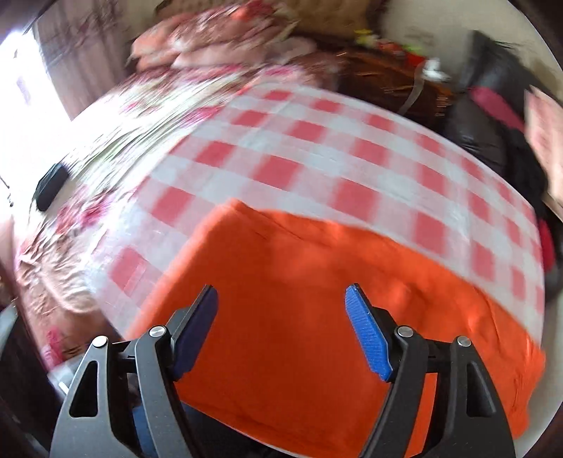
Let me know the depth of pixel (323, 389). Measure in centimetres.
Seen from the camera, pixel (323, 389) lies at a depth of 16.0 cm.
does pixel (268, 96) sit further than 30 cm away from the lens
yes
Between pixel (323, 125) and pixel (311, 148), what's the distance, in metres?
From pixel (323, 125) to pixel (311, 148) it is 0.074 m.
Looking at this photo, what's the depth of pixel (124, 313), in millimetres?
The z-distance from the camera to pixel (124, 313) is 208 mm.
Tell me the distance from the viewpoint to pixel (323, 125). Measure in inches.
The distance from the camera to pixel (323, 125) is 13.7 in.
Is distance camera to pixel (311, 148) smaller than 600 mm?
yes
